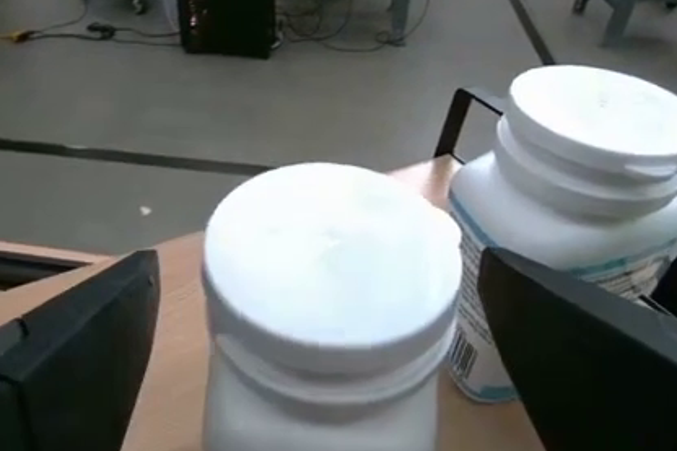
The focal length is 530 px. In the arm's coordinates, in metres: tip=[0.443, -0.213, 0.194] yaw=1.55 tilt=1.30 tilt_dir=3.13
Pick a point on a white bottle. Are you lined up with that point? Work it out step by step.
White bottle: pixel (327, 313)
Where the gripper would land, going straight down: (329, 270)
Error right in the picture ≈ -0.002 m
Error up in the picture ≈ -0.025 m
Picture right, in the arm's axes = (cos(yaw), sin(yaw)) = (cos(1.55), sin(1.55)) = (0.021, 1.000)
Picture up, in the arm's axes = (-sin(yaw), cos(yaw)) = (-1.000, 0.021)
Move = error right × picture right + error up × picture up = -0.002 × (0.021, 1.000) + (-0.025) × (-1.000, 0.021) = (0.025, -0.003) m
Goal = tip + move = (0.443, -0.213) + (0.025, -0.003) = (0.468, -0.216) m
Length of the move = √(0.025² + (-0.003)²) = 0.025 m
Lined up (within 0.02 m)? 0.025 ≥ 0.02, so no
